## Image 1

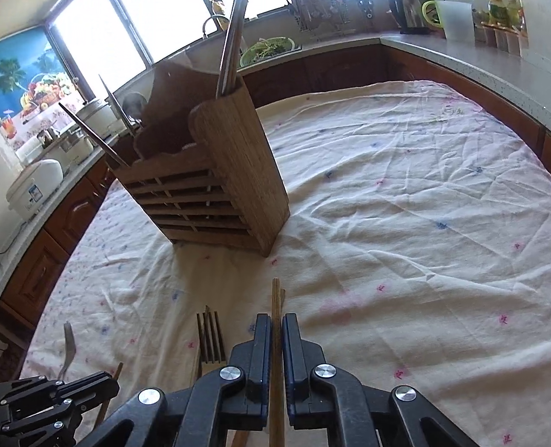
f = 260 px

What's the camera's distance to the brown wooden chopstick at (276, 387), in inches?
4.0
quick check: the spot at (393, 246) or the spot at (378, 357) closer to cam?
spot at (378, 357)
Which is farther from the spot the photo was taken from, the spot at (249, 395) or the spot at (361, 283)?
spot at (361, 283)
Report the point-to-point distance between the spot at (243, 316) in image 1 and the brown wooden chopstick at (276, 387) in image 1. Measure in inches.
3.7
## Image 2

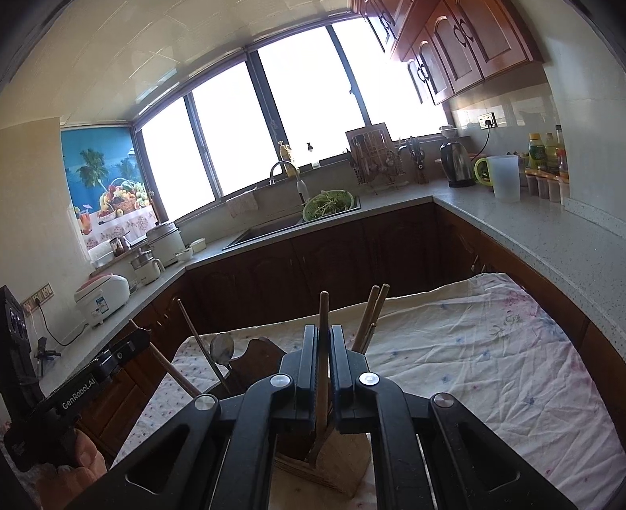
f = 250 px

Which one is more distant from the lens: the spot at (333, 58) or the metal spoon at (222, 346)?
spot at (333, 58)
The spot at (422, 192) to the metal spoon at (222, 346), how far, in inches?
45.1
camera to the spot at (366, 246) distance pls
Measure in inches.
45.7
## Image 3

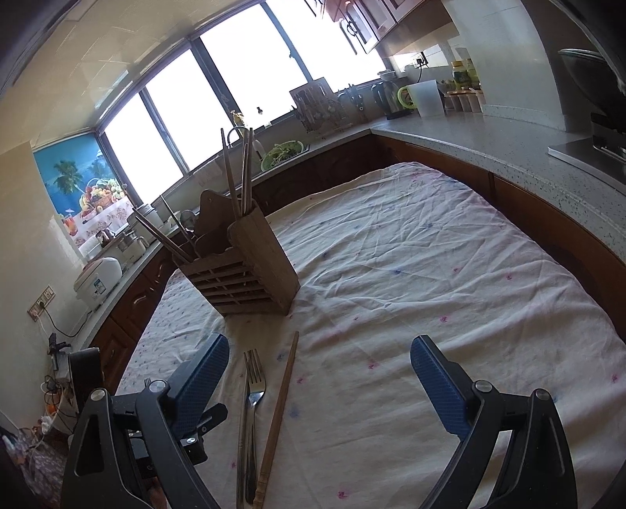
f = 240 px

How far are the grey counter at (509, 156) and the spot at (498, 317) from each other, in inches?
11.7
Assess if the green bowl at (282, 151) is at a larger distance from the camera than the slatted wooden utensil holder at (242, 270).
yes
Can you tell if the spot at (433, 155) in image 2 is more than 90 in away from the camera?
no
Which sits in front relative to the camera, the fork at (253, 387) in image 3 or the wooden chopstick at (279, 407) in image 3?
wooden chopstick
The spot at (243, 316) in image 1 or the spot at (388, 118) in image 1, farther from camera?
spot at (388, 118) in image 1
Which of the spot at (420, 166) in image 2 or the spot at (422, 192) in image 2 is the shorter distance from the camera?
spot at (422, 192) in image 2
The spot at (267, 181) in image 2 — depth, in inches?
70.8
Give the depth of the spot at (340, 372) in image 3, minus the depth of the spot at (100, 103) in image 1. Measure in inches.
-45.8
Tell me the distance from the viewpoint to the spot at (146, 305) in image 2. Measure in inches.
39.9
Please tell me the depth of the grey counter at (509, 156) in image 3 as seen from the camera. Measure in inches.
10.9
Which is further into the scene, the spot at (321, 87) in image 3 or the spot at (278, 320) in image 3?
spot at (321, 87) in image 3
